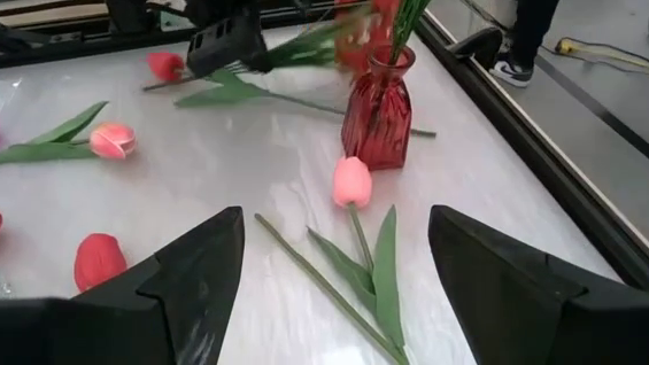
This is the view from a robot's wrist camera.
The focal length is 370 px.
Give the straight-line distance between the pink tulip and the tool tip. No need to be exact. Roughly 20 cm.
